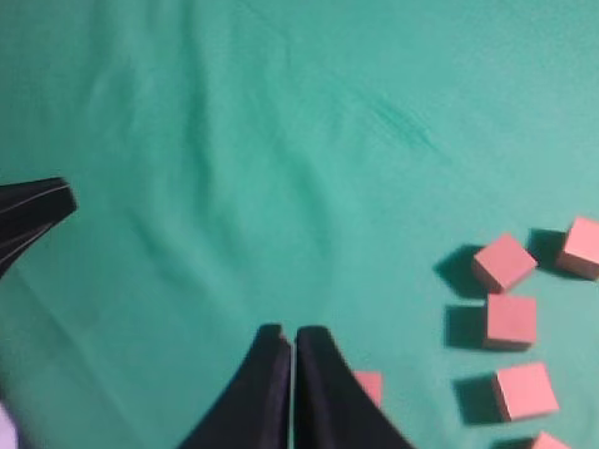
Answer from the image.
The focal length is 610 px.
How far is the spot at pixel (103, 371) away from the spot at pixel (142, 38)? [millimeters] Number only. 332
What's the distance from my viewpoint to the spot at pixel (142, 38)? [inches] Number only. 24.3
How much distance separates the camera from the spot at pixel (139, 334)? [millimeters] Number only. 482
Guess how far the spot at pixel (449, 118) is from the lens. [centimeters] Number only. 52.2
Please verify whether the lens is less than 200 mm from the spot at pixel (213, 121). no
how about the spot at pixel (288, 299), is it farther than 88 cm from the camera no
